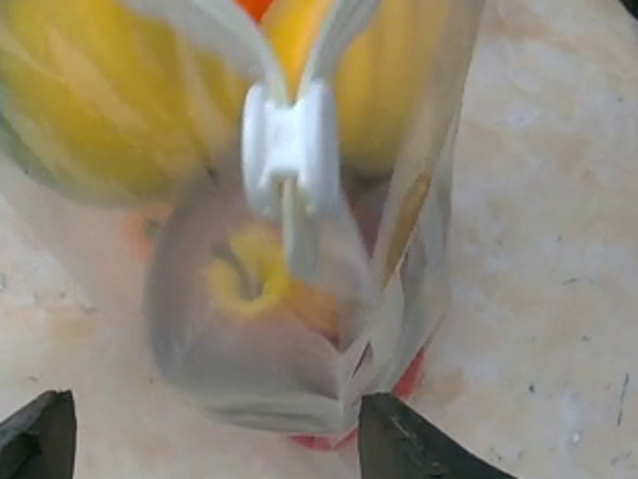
* **the surface at (459, 340)–the surface at (475, 344) distance:** 7 mm
* **measured depth of the surface at (475, 344):** 348 mm
* **Euclidean the surface at (521, 310)–the surface at (534, 98):** 118 mm
* **the surface at (309, 475) z distance from camera:** 312 mm
